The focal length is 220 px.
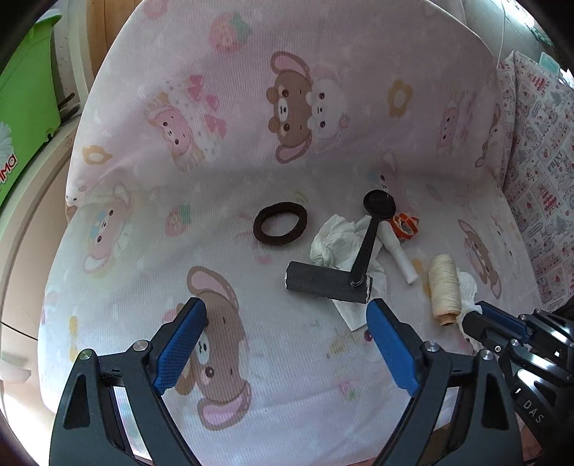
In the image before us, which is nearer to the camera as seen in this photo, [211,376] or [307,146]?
[211,376]

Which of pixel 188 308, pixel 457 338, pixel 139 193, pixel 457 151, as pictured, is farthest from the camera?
pixel 457 151

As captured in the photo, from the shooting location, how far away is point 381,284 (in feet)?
0.440

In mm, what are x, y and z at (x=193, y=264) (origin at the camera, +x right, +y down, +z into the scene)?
(-61, 17, 136)

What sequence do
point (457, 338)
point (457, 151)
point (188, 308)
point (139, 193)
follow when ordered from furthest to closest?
point (457, 151)
point (139, 193)
point (457, 338)
point (188, 308)

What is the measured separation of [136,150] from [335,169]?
0.616 feet

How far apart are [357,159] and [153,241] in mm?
193

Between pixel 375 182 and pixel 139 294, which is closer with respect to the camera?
pixel 139 294

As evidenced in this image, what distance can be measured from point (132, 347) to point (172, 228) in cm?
10.3

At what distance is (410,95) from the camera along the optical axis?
0.452ft

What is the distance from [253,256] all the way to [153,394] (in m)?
0.108

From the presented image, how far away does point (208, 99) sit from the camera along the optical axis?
138 millimetres

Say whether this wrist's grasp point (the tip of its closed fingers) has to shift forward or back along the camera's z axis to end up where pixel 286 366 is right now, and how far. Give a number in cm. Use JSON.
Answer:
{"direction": "back", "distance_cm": 2.3}

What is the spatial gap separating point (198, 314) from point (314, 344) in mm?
67

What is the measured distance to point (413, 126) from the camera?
164 millimetres

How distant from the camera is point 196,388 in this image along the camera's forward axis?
0.094 m

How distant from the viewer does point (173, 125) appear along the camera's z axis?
151 millimetres

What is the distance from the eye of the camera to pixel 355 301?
0.116m

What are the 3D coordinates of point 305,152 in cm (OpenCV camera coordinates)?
(1.7, -7.7, 18.4)

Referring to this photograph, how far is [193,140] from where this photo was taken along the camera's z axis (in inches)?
6.53

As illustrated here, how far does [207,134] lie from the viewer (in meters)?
0.164

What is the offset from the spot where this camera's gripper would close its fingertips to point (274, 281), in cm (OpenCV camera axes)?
(-0.6, -0.8, 0.6)

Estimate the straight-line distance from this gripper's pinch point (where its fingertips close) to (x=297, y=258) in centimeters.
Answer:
2.9

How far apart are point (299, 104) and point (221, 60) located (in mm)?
70

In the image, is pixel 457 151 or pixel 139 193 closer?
pixel 139 193

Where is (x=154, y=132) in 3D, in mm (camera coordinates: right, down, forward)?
(-112, -91, 148)

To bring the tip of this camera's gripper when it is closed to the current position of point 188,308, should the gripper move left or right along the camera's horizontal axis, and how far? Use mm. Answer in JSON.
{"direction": "left", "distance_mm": 48}
